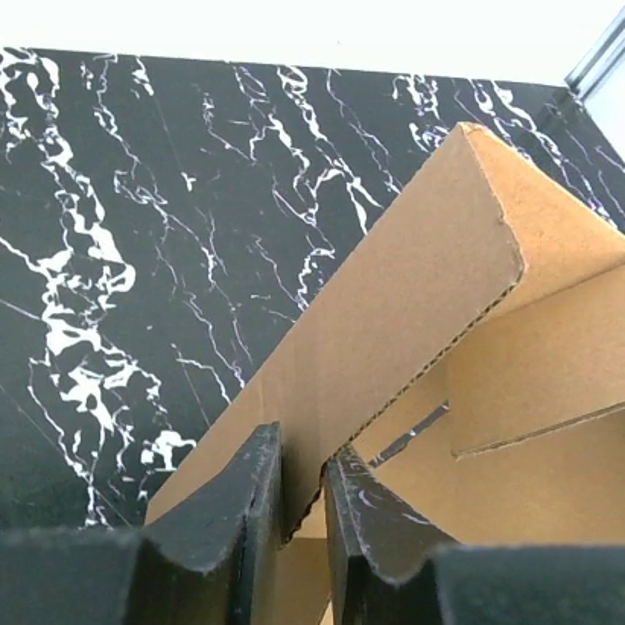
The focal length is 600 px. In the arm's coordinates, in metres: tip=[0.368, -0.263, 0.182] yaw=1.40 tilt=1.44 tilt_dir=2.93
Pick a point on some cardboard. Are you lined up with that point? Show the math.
Cardboard: at (414, 335)
Going straight down, the gripper lands at: (306, 447)
Offset right in the picture ≈ 0.007 m
Offset up in the picture ≈ 0.007 m
Picture right, in the arm's axes = (cos(yaw), sin(yaw)) = (cos(1.40), sin(1.40)) = (0.170, 0.985)
Picture up, in the arm's axes = (-sin(yaw), cos(yaw)) = (-0.985, 0.170)
Move = offset right × picture right + offset up × picture up = 0.007 × (0.170, 0.985) + 0.007 × (-0.985, 0.170) = (-0.006, 0.008) m
Target = tip + move = (0.368, -0.263) + (-0.006, 0.008) = (0.362, -0.255) m
Length of the move = √((-0.006)² + 0.008²) = 0.010 m
Lined up (within 0.02 m)? 0.010 < 0.02, so yes
